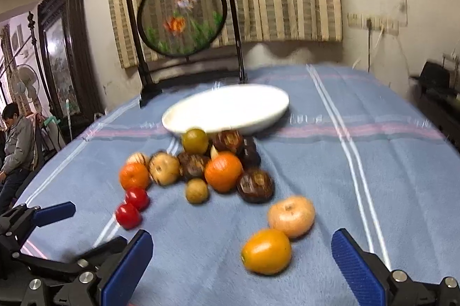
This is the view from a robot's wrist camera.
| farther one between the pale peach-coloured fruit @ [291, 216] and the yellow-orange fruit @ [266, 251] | The pale peach-coloured fruit |
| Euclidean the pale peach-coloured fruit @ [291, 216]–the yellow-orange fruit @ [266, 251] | 4.2 cm |
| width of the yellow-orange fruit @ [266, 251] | 4.0 cm |
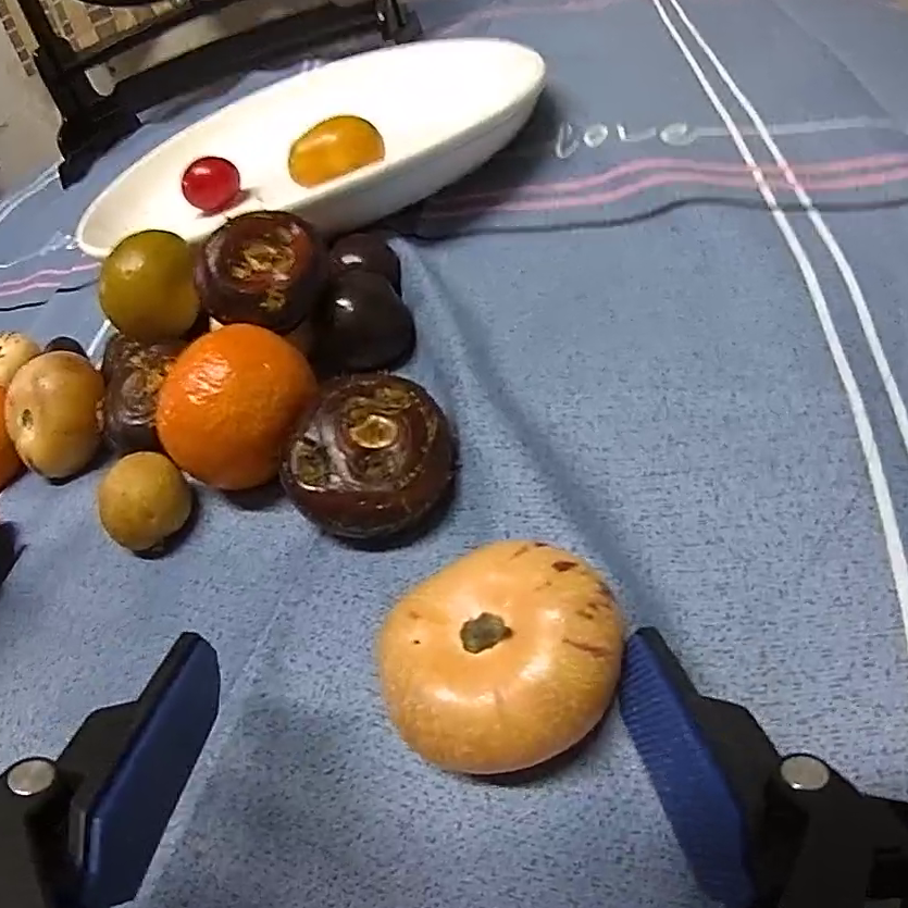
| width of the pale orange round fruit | 4.5 cm |
